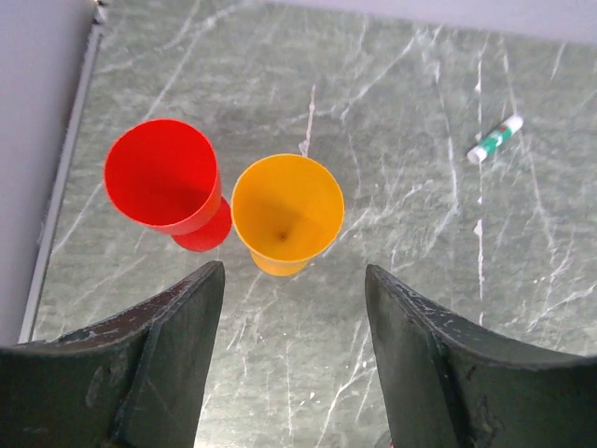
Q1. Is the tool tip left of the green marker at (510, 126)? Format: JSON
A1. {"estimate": true}

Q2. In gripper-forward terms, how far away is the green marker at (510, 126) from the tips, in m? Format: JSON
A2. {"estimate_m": 0.313}

